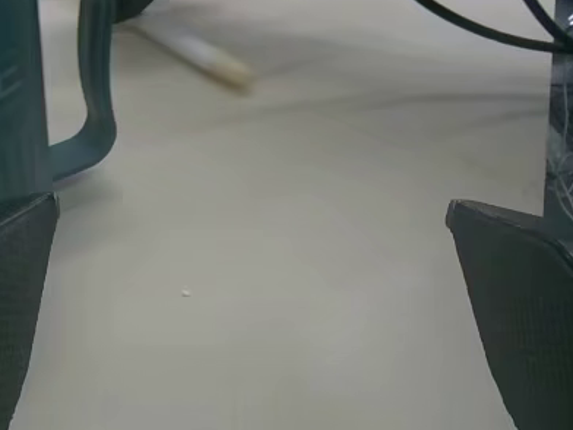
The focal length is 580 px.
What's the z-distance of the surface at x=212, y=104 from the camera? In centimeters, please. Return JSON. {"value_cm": 26.0}
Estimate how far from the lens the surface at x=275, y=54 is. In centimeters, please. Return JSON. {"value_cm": 30.1}
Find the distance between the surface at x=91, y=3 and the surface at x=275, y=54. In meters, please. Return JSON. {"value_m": 0.151}
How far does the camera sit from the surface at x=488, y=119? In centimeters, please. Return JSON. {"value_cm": 28.6}
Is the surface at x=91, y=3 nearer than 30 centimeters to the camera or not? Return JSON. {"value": true}
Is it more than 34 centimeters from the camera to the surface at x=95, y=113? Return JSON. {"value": false}
